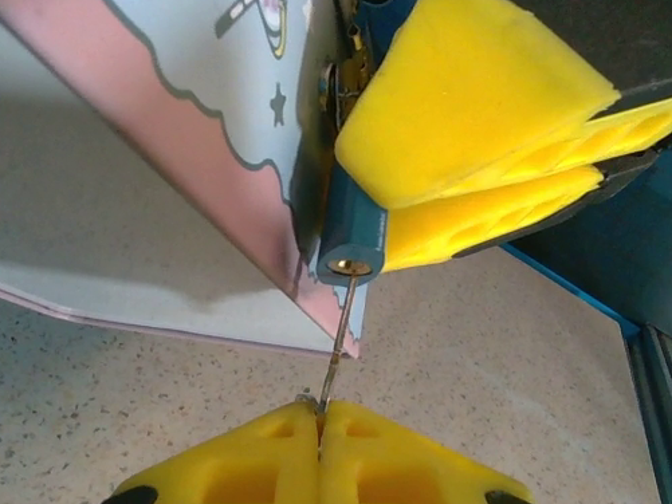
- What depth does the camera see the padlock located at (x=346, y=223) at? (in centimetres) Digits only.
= 9
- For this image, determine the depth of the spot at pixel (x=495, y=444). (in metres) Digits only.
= 0.34
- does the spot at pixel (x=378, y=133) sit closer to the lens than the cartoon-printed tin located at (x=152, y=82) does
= No
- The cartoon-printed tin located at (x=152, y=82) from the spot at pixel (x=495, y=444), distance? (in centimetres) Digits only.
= 35
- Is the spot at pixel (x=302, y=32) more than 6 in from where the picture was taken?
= No
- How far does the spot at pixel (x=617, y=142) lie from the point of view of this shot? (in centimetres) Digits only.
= 10
